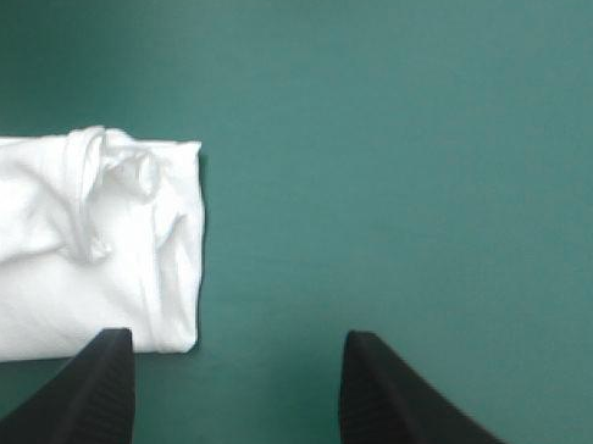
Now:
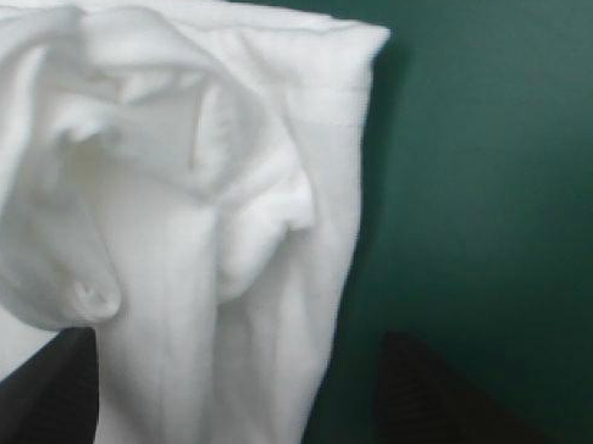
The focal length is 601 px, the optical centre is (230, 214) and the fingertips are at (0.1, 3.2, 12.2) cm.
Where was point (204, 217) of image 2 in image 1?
[147, 209]
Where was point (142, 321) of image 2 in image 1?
[124, 257]
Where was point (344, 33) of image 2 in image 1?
[183, 145]
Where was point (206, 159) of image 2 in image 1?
[145, 186]
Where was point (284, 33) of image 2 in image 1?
[160, 148]
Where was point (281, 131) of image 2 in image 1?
[166, 181]
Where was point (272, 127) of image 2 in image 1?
[163, 179]
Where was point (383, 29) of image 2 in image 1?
[199, 142]
